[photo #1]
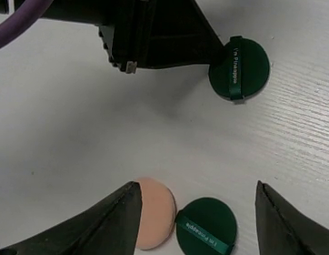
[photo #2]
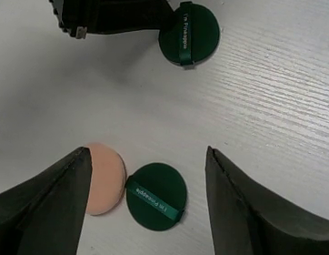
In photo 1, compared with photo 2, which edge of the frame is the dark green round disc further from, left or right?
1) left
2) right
1) left
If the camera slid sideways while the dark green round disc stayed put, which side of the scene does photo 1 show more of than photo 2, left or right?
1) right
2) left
2) left
